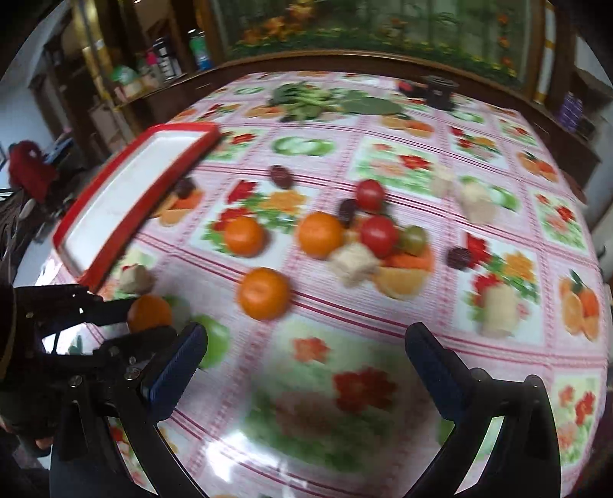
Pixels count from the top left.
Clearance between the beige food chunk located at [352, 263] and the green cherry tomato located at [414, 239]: 3.2cm
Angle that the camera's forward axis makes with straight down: 34 degrees
